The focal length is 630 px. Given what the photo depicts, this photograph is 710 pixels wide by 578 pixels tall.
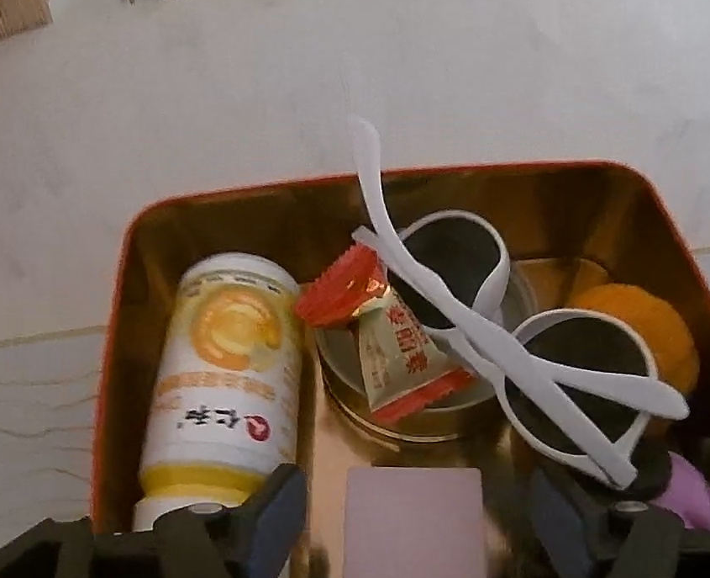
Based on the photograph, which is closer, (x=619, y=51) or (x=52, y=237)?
(x=52, y=237)

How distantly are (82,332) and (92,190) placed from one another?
9.1cm

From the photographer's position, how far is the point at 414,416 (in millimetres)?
188

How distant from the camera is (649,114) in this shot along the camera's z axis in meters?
0.332

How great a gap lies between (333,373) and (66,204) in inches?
7.50

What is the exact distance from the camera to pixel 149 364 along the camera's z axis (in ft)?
0.638

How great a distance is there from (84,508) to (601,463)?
172 millimetres

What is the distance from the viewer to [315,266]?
0.761 ft

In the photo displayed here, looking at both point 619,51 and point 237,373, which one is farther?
point 619,51

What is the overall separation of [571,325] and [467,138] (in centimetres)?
16.9

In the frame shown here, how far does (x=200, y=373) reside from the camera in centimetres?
17.3

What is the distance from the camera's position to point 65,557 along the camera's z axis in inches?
3.14

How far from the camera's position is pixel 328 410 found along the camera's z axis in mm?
210

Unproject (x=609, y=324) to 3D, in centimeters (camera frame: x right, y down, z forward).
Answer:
(7.1, 0.9, 16.6)

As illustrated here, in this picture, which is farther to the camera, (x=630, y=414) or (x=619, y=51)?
(x=619, y=51)

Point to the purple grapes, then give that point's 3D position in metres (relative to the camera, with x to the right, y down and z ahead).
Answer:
[694, 499], at (0.087, 0.054, 0.138)

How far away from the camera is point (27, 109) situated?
0.360 meters

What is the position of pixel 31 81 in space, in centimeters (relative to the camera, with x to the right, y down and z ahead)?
(-22.8, -14.6, 38.2)
